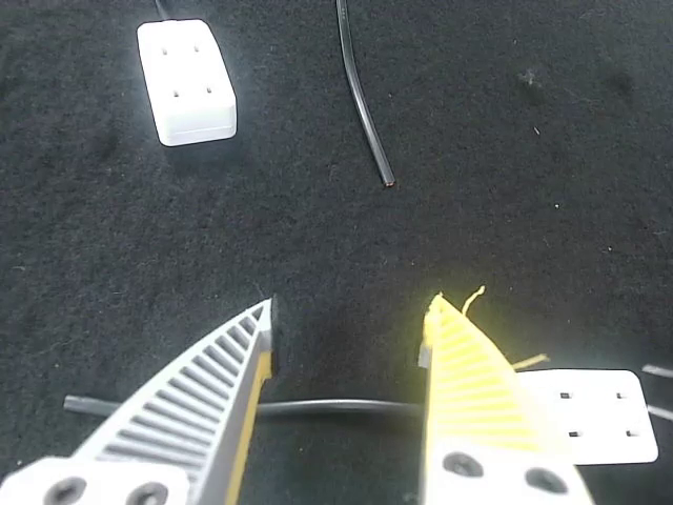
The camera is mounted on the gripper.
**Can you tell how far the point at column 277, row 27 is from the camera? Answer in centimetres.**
23.0 centimetres.

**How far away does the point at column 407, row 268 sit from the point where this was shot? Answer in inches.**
7.4 inches.

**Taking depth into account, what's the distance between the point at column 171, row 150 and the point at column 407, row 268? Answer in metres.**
0.104 metres.

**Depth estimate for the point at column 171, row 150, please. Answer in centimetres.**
19.0 centimetres.

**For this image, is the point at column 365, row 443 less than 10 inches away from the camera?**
Yes.

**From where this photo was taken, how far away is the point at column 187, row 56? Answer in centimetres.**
18.2 centimetres.

